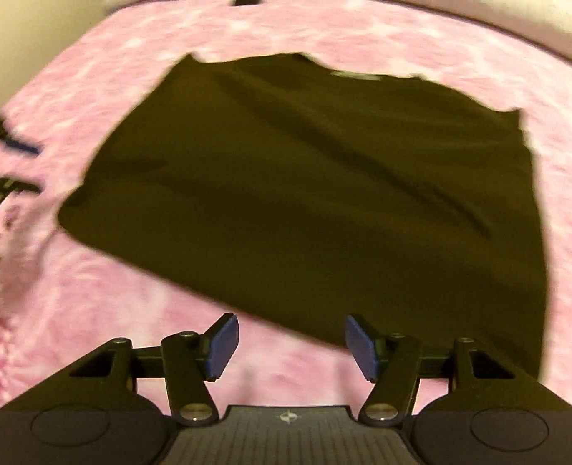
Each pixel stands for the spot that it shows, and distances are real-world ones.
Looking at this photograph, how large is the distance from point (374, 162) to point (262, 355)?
0.628 feet

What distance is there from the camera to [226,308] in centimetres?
23.1

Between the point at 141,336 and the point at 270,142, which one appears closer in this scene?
the point at 141,336

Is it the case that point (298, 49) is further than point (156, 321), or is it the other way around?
point (298, 49)

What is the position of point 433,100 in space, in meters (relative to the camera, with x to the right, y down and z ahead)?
(0.175, -0.162, 0.320)

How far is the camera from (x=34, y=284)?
0.26 m

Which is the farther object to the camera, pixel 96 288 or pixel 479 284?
pixel 96 288

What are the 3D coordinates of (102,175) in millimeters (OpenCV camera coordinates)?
(-220, -72, 322)

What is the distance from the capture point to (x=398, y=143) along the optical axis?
0.937 ft

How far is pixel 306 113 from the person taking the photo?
31.8 centimetres

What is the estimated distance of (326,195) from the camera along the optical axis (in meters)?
0.26

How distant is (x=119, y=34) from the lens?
0.64 metres

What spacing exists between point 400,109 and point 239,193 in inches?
8.05

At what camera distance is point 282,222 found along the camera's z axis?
257mm

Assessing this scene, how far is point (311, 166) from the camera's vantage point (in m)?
0.28

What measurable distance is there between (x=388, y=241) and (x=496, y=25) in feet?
2.10

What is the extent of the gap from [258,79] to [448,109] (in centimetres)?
24.0

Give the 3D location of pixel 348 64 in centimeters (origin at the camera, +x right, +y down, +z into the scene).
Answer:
(9.1, -25.0, 40.5)

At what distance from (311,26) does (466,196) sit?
43.1 centimetres

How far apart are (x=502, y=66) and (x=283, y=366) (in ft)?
1.88

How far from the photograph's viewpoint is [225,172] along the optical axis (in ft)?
0.96

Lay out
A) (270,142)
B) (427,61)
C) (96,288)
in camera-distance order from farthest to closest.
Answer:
(427,61)
(270,142)
(96,288)

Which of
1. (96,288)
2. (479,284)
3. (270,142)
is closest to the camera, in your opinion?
(479,284)
